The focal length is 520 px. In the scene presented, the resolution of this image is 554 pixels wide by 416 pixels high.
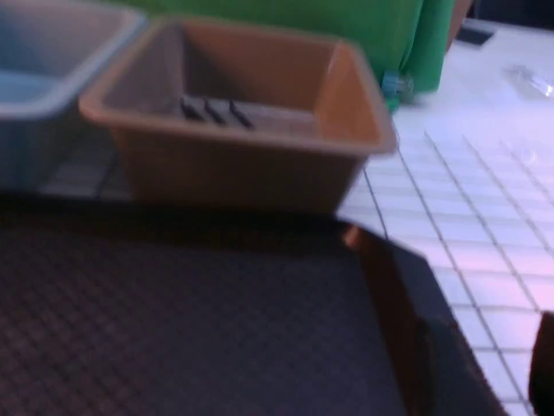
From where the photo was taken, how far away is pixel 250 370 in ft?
0.961

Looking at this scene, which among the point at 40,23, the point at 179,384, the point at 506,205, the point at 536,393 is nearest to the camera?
the point at 536,393

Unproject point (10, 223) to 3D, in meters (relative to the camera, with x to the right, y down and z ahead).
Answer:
(-0.187, 0.011, 0.380)

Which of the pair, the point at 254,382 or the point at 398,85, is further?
the point at 398,85

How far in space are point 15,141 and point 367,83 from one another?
0.980ft

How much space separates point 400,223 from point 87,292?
0.851 feet

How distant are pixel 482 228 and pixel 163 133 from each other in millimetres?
289

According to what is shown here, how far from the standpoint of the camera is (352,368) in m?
0.302

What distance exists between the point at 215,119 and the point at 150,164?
0.218 m

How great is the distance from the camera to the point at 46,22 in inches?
23.03

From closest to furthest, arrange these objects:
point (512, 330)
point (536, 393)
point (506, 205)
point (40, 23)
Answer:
1. point (536, 393)
2. point (512, 330)
3. point (506, 205)
4. point (40, 23)

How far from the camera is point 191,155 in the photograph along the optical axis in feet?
1.230

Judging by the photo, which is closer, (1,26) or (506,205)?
(506,205)

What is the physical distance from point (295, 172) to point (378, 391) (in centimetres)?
16.5

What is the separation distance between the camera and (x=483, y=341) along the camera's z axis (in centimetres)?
34.3

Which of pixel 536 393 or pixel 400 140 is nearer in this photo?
pixel 536 393

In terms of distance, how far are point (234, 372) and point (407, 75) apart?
480 millimetres

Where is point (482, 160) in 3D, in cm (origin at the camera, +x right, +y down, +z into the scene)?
(23.2, -5.4, 58.4)

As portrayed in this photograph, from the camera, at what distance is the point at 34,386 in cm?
27.1

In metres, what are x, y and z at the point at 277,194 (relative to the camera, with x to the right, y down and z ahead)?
(0.000, -0.010, 0.404)

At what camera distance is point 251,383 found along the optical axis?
285 mm

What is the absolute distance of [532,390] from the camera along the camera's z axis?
0.362 ft

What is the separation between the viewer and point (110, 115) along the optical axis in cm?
35.7
